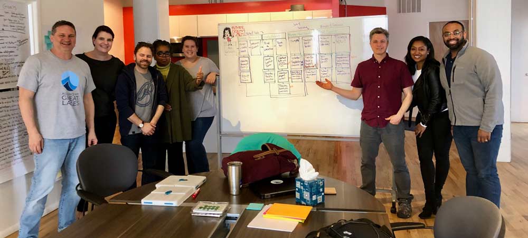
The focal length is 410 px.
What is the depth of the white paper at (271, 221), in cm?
155.0
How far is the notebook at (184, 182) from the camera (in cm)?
208.4
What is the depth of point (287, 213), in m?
1.640
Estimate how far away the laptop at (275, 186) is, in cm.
194.5
